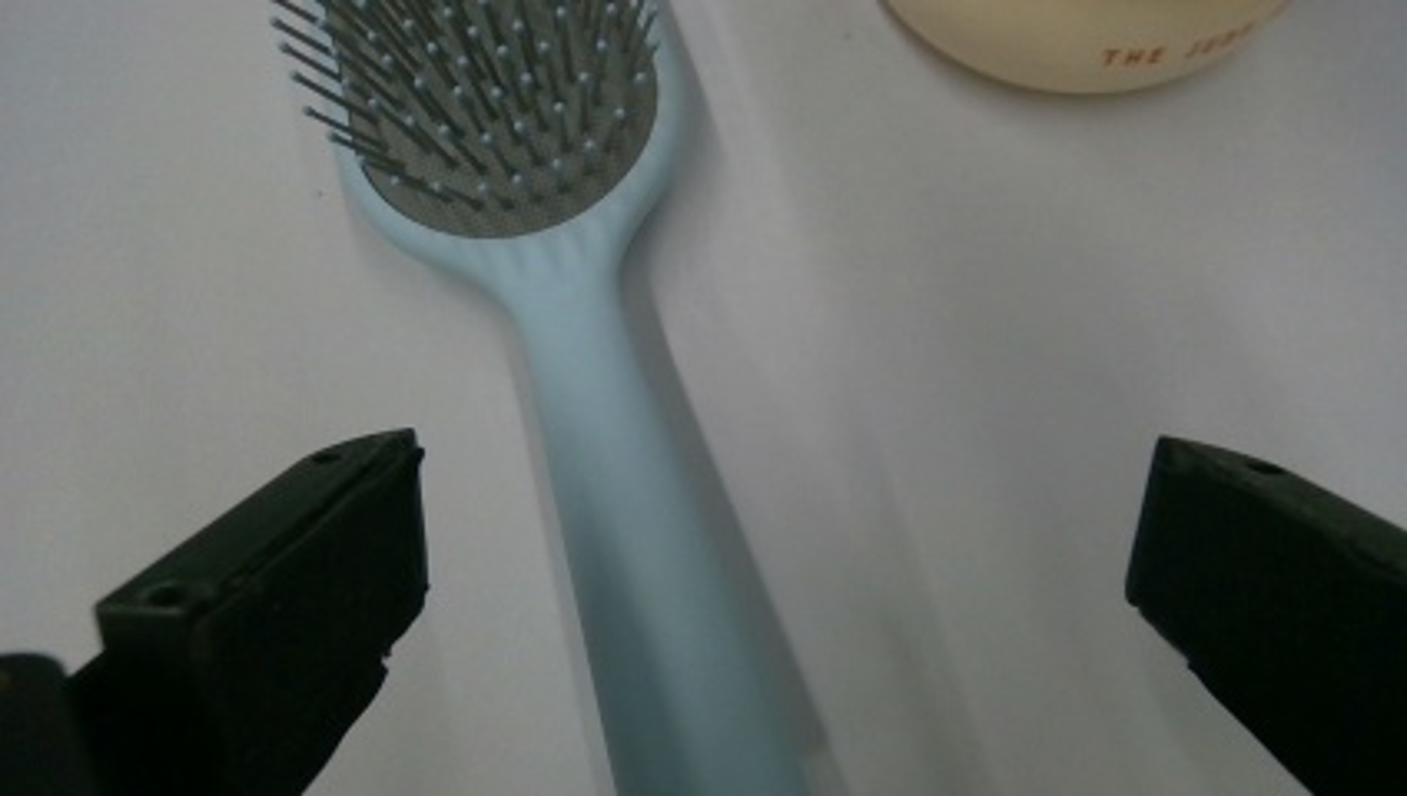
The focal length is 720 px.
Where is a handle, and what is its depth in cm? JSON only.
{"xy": [691, 714], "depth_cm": 11.0}
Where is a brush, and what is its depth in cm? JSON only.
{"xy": [506, 104], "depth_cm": 13.5}
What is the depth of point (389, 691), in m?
0.136
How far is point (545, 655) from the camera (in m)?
0.137
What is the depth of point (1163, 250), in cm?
15.5
